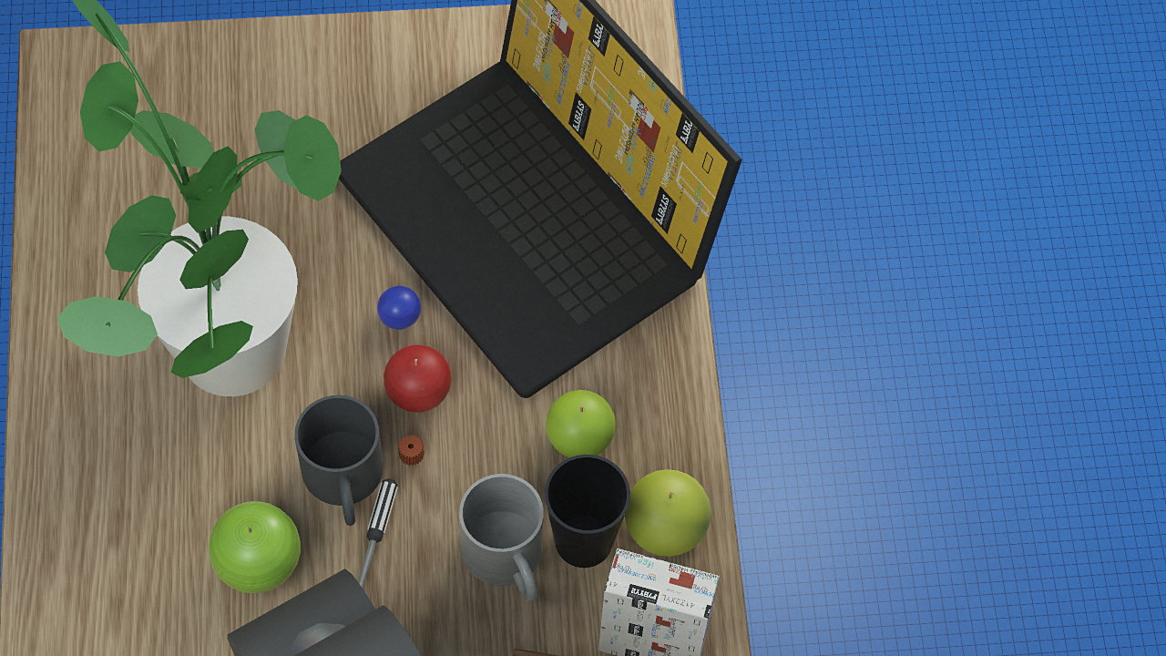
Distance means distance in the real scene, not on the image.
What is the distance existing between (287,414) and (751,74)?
4.046ft

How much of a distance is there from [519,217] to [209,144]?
1.327 feet

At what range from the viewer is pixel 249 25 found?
2425 mm

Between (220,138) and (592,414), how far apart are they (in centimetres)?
50.3

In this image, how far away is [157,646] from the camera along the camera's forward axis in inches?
83.30

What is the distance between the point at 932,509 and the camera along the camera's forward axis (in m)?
2.963

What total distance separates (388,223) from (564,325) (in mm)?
207

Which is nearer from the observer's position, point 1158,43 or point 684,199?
point 684,199

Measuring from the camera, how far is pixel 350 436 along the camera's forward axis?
2.211 metres

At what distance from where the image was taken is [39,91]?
2381mm

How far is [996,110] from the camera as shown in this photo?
3239 mm

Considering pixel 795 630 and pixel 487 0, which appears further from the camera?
pixel 487 0

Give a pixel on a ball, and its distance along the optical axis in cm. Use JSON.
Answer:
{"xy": [399, 307], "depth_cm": 223.4}

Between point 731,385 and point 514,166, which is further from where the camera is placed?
point 731,385

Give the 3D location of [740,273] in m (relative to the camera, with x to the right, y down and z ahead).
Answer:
(0.210, -0.072, 3.110)

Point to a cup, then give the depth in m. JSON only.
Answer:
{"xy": [586, 507], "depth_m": 2.166}

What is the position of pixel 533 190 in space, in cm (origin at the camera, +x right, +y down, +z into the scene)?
(-5.0, -13.7, 233.0)

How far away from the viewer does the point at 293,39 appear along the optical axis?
2419 millimetres

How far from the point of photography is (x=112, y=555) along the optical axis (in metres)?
2.155
